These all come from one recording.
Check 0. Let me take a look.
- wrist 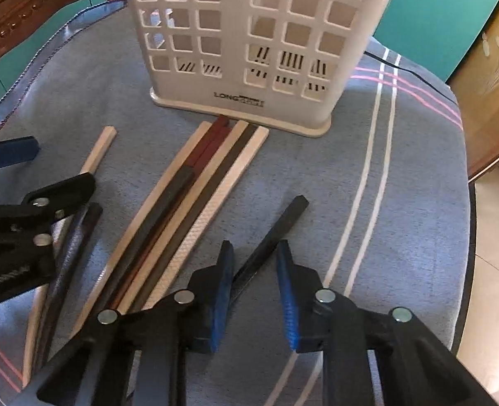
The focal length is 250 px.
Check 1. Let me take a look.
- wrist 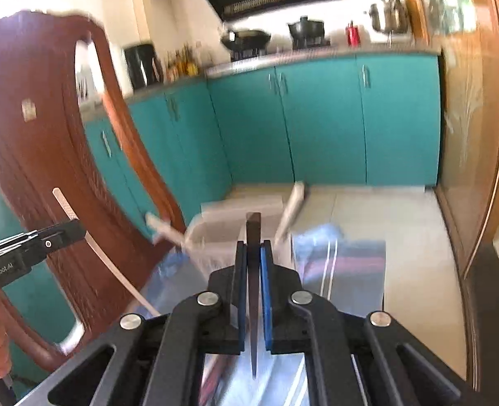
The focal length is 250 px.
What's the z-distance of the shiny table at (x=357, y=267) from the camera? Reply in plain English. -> 388 millimeters from the camera.
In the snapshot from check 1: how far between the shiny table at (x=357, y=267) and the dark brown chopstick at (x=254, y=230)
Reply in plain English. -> I'd say 331 millimeters.
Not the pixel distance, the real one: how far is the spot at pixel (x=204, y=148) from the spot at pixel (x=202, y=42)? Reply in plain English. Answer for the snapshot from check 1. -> Best guess: 1014 millimeters.
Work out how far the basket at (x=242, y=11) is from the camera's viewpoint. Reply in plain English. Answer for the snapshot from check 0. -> 93 millimeters.
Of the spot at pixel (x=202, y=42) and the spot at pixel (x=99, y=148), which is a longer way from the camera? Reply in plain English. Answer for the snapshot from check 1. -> The spot at pixel (x=202, y=42), I'd say.
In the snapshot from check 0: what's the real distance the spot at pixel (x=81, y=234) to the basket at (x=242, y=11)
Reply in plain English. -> The distance is about 145 millimeters.
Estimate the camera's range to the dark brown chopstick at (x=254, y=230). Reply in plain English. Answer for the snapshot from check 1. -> About 126 millimeters from the camera.
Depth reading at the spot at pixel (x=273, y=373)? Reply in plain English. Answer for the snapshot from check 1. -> That's 290 millimeters.
